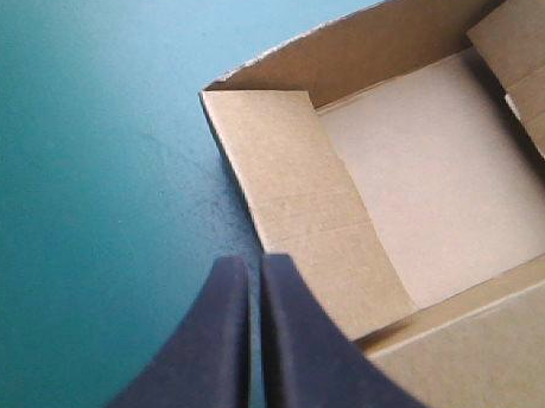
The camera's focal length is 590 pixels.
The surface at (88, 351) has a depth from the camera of 17 inches.
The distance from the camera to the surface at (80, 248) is 18 inches.
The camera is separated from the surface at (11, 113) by 19 inches.
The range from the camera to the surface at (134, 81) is 19 inches.
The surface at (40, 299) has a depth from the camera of 18 inches.
